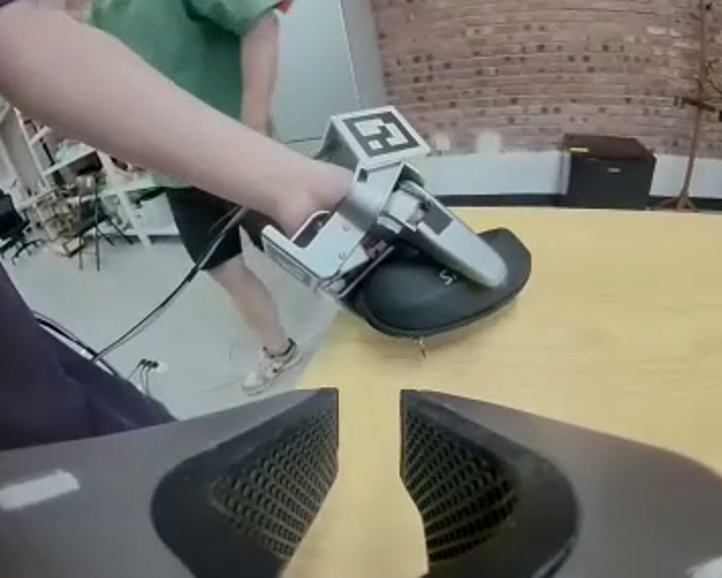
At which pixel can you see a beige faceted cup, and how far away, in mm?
I can't spot any beige faceted cup.
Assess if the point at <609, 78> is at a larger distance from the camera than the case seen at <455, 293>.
Yep.
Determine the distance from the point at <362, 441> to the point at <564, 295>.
Around 244 millimetres.
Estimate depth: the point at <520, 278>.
Around 232 millimetres.
